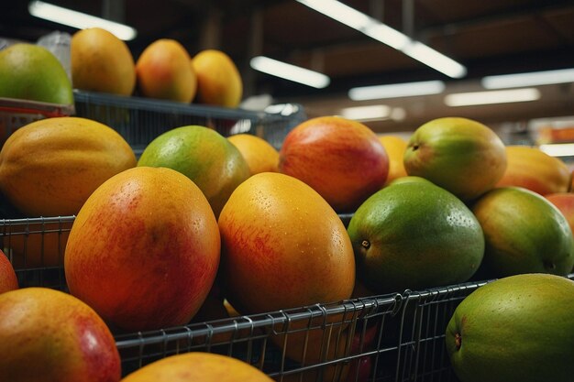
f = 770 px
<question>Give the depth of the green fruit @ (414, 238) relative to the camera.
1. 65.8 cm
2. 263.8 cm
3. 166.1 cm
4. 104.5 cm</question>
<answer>1</answer>
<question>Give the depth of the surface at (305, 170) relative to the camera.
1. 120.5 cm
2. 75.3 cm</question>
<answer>2</answer>
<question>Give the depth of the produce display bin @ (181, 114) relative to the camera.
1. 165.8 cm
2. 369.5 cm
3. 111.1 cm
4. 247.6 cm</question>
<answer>3</answer>
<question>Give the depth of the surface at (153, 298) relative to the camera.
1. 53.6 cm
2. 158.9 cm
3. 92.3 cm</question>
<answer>1</answer>
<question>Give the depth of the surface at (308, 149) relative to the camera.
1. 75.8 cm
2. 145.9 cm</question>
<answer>1</answer>
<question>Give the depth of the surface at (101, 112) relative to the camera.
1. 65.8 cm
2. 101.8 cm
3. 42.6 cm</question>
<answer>2</answer>
